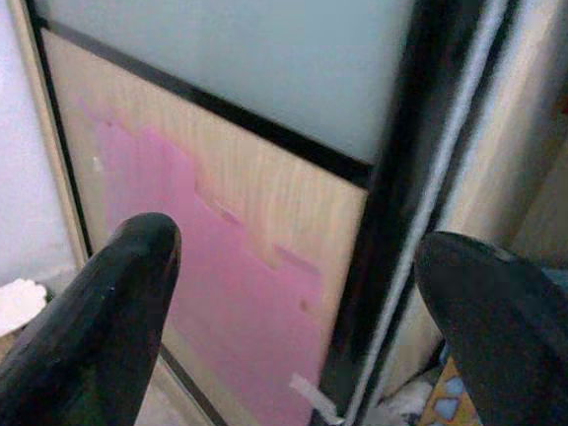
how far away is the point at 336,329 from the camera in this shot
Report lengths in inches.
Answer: 14.6 in
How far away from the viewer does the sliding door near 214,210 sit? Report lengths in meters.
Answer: 0.464 m
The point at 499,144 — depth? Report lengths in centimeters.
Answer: 38.3 cm
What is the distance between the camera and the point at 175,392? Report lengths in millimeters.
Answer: 842 mm
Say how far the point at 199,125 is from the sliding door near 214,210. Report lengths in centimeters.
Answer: 9.7 cm
